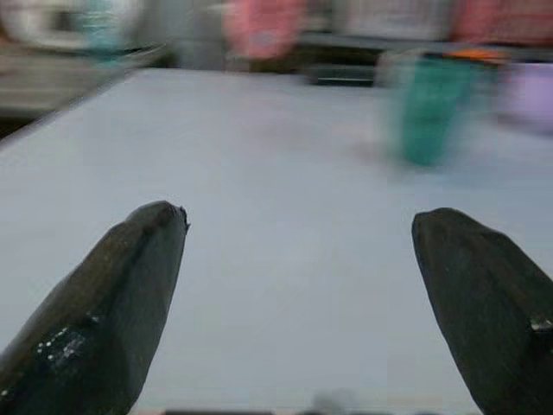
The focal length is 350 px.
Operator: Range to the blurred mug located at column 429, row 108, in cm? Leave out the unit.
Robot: 30.4
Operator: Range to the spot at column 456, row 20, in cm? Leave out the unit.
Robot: 75.7
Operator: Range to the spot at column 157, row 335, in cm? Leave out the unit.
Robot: 7.9
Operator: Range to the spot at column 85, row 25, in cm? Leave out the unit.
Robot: 81.5
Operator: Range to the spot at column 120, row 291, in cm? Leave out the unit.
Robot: 6.2
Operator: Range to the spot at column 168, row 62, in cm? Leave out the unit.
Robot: 87.9
